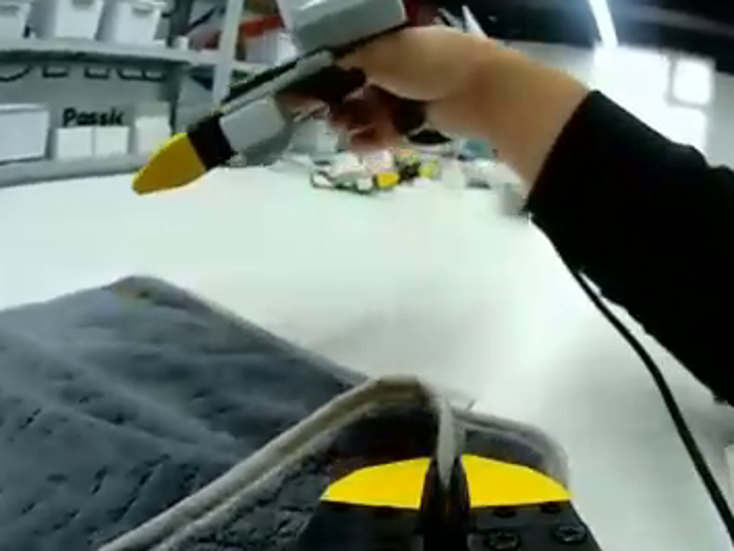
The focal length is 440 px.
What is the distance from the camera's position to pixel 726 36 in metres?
2.892

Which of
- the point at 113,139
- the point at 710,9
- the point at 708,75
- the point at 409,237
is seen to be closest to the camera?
the point at 409,237

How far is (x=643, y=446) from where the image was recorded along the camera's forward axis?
182 millimetres

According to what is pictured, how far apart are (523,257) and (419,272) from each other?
19.0cm

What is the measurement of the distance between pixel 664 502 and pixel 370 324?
22.1 cm

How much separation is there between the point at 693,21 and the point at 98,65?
5.242 m

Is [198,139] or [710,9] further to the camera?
[710,9]

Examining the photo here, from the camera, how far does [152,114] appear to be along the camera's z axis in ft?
7.611

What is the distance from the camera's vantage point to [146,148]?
231.0 centimetres

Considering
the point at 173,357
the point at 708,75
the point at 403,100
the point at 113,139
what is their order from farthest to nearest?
the point at 708,75 → the point at 113,139 → the point at 403,100 → the point at 173,357

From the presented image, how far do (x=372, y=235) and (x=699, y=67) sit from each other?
5318 mm

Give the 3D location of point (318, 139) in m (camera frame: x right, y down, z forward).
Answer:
(-0.409, -1.073, 3.379)

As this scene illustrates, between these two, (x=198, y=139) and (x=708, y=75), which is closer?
(x=198, y=139)

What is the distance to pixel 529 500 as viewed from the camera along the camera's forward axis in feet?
0.273

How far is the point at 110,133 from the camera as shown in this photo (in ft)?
6.903

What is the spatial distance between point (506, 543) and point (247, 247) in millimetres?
433

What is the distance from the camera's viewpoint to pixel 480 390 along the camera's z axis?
9.31 inches

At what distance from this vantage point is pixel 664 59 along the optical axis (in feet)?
12.560

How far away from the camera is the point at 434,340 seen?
29.3 cm

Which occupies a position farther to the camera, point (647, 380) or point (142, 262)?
point (142, 262)

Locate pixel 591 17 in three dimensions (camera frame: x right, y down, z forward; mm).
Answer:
(2431, -2944, 3844)

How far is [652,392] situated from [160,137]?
274.1cm

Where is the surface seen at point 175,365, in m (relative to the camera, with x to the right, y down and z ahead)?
(-0.100, 0.046, 0.208)
